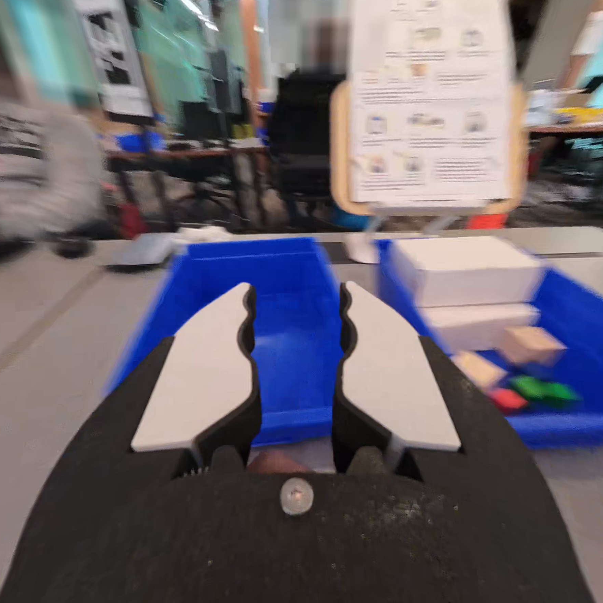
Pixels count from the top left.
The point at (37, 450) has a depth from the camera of 10.8 in.
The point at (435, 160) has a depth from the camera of 19.6 in.
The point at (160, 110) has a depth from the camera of 190.9 in.
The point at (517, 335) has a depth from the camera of 13.5 in.
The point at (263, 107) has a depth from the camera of 135.4 in.
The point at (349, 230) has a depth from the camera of 95.3 in.
